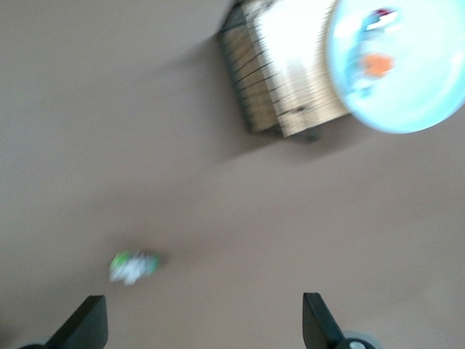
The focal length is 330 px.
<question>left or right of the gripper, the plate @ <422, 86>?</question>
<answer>right</answer>
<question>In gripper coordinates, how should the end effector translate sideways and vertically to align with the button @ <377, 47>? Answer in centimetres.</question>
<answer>18.5 cm right, 19.1 cm up</answer>
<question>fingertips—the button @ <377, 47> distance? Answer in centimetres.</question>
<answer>approximately 35.8 cm</answer>
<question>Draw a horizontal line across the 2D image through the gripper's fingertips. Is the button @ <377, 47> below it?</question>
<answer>no</answer>
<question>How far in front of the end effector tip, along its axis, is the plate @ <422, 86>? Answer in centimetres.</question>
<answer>approximately 25.9 cm</answer>
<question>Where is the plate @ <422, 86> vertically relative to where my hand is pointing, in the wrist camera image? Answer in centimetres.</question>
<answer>15.1 cm up</answer>
